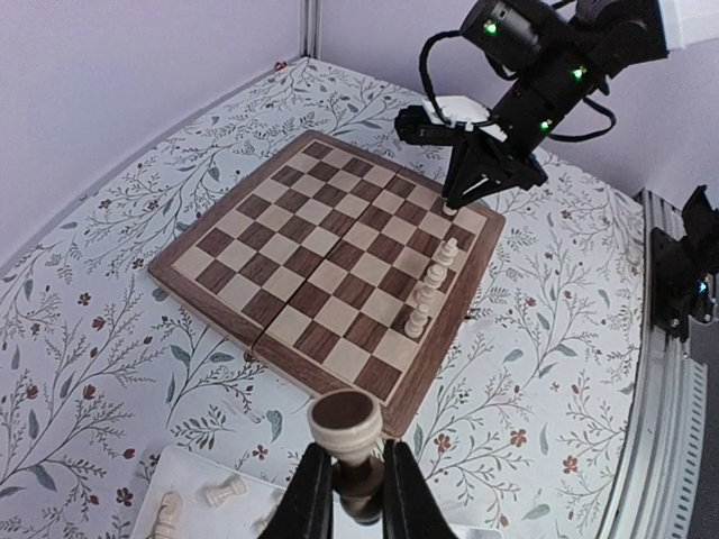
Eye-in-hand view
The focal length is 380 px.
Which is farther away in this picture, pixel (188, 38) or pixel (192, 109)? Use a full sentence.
Of pixel (188, 38) and pixel (192, 109), the camera is farther from pixel (192, 109).

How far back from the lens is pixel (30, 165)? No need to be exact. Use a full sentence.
As far as I can tell, pixel (30, 165) is 35 cm from the camera.

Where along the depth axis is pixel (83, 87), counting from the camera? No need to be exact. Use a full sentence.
The camera is separated from pixel (83, 87) by 37 cm.

